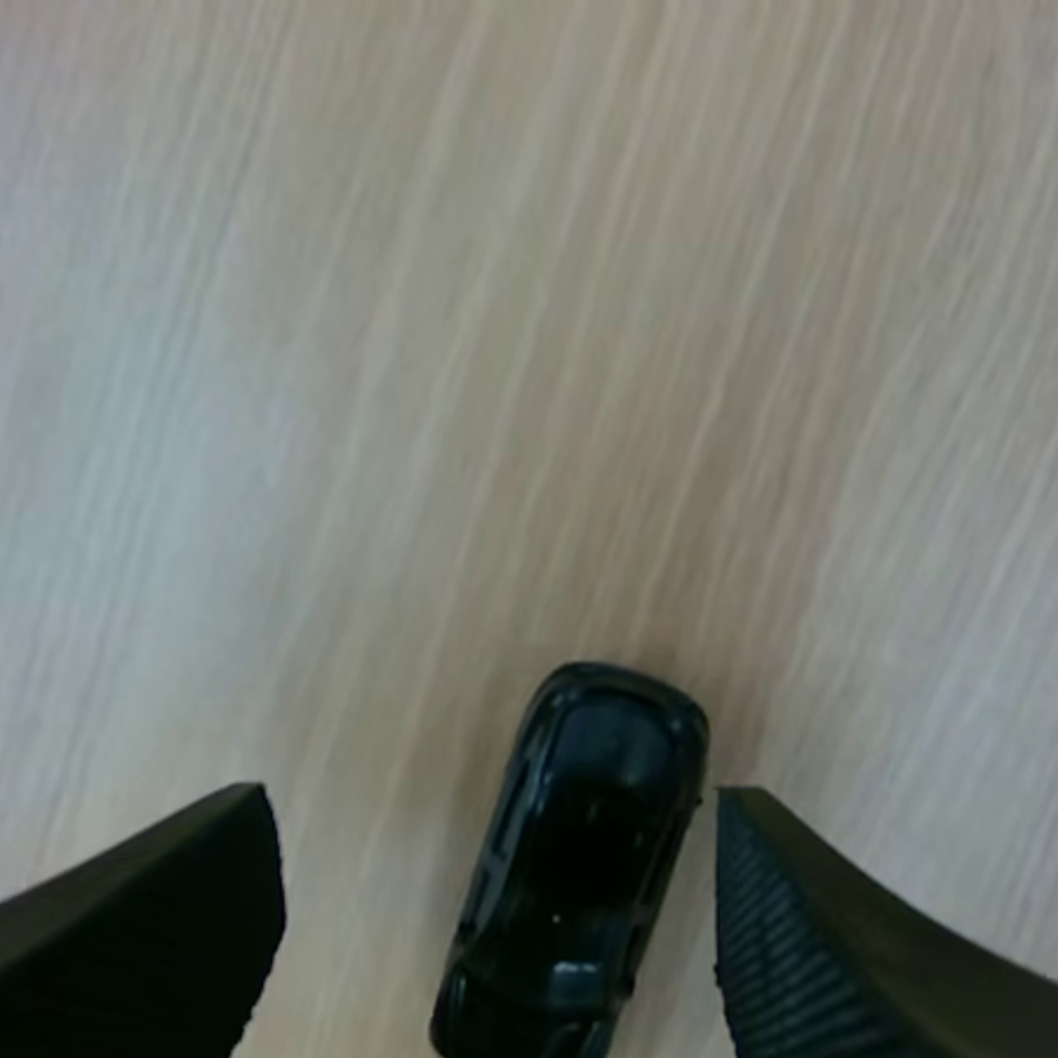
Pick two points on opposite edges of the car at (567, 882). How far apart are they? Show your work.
Actual size ≈ 2.7 cm
Edges: (480, 853), (656, 912)
Apparent size = sqrt((656 - 480)^2 + (912 - 853)^2) = 186 px
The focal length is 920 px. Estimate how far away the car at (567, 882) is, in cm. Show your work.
Distance from the camera = focal length * actual size / apparent size = 920 * 2.7 / 186 = 13.4 cm
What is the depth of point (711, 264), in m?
0.142
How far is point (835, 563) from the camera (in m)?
0.145
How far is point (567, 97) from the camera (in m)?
0.141
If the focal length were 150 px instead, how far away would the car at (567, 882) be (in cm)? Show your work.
Distance from the camera = focal length * actual size / apparent size = 150 * 2.7 / 186 = 2.2 cm
